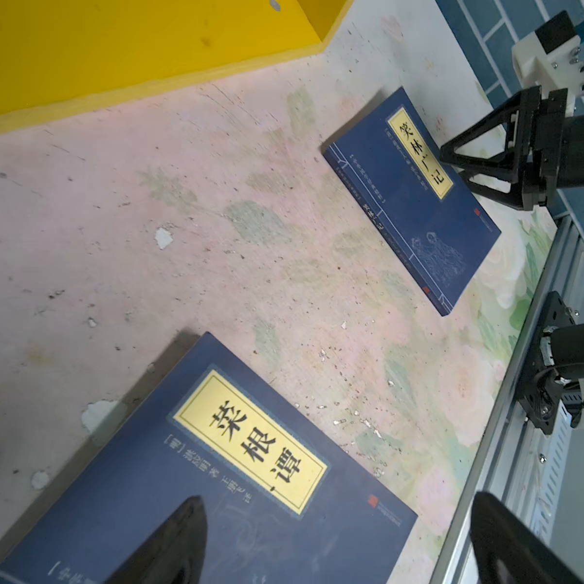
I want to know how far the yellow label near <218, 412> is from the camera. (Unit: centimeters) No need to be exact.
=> 18
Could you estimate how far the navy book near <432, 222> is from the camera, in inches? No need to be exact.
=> 13
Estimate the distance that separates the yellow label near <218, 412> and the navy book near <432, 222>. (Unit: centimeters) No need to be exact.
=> 27
